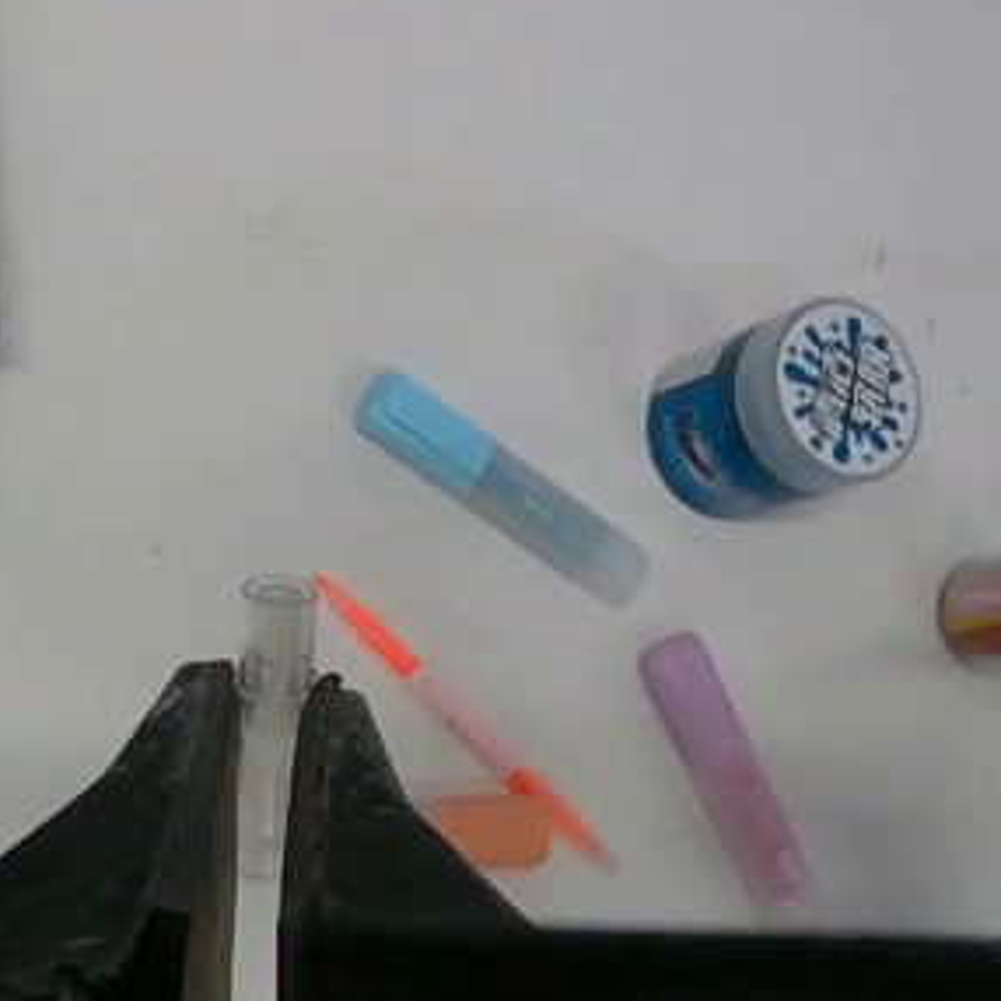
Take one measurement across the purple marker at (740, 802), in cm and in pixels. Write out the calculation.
Real size ≈ 10.5 cm
Edge pixels: (665, 643), (791, 908)
Apparent size = √((791 - 665)² + (908 - 643)²) = 293 px
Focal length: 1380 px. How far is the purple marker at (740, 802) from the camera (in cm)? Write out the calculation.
Depth = focal length · real size / apparent size = 1380 · 10.5 / 293 = 49.5 cm
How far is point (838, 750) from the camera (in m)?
0.515
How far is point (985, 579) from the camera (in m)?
0.524
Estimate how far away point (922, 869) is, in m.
0.522
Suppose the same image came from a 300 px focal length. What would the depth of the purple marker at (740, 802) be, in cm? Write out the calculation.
Depth = focal length · real size / apparent size = 300 · 10.5 / 293 = 10.8 cm
